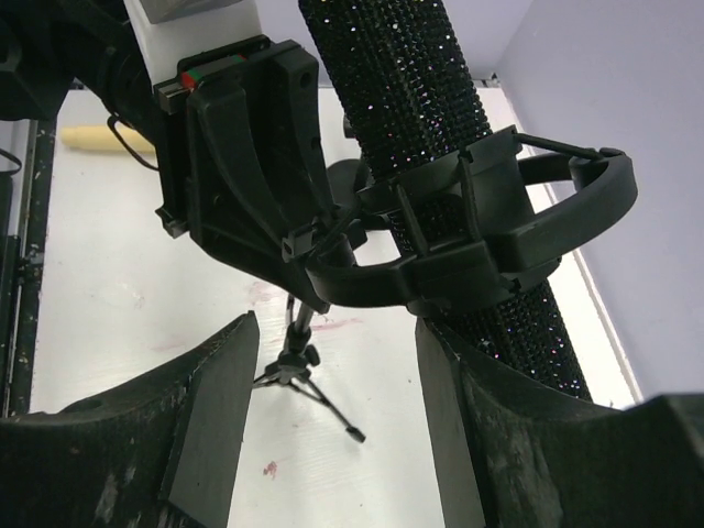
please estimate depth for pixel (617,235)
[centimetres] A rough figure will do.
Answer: Approximately 59cm.
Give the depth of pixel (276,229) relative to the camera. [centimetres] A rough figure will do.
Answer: It's 21cm away.
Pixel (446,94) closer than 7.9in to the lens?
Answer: Yes.
